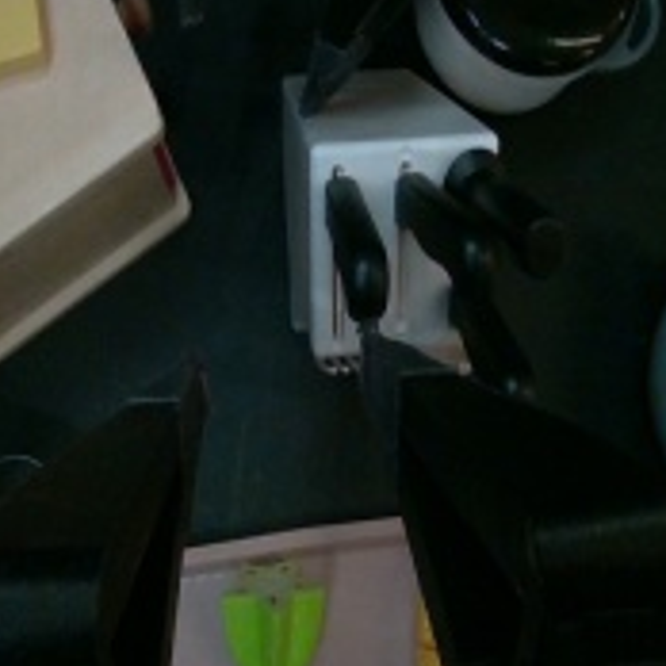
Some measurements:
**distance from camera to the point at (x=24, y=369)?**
Around 31.6 cm.

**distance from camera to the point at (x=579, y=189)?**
Around 35.5 cm.

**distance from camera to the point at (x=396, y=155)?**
Around 21.7 cm.

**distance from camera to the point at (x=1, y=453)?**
Around 31.1 cm.

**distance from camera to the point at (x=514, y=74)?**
Around 30.1 cm.

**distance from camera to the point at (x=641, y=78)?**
Around 36.3 cm.

